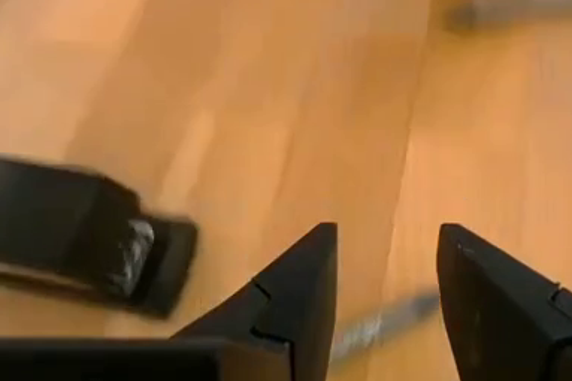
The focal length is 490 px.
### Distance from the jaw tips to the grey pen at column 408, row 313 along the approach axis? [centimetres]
4.2

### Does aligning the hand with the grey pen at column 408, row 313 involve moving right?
yes

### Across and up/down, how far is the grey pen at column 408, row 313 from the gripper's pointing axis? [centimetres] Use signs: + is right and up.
[1.0, -4.9]

